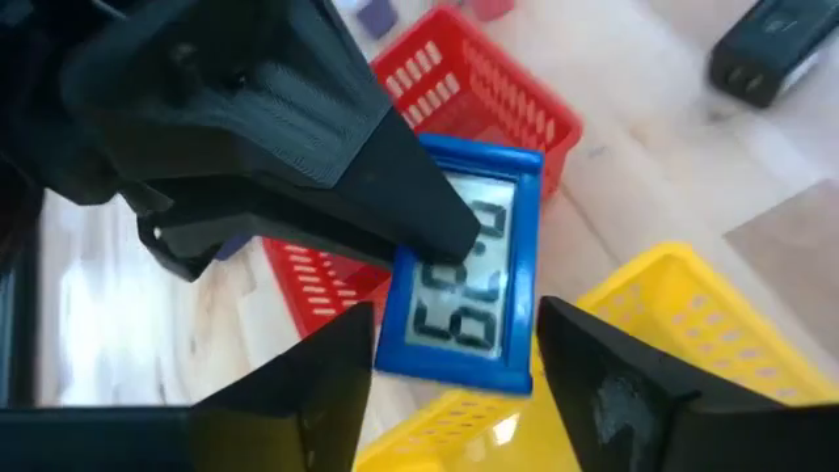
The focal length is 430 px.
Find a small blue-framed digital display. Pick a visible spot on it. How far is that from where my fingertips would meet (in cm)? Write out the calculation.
Where the fingertips would meet: at (461, 314), depth ≈ 11.0 cm
Small blue-framed digital display: at (467, 274), depth ≈ 10.2 cm
Ahead = object depth - fingertip depth = 10.2 - 11.0 = -0.8 cm
Right of the fingertips ≈ 0.1 cm
Down from the fingertips ≈ -1.1 cm
Straight-line distance = √(ahead² + right² + down²) = √((-0.8)² + 0.1² + (-1.1)²) = 1.4 cm
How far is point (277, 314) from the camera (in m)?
0.278
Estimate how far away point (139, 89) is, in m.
0.072
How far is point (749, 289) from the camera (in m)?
0.177
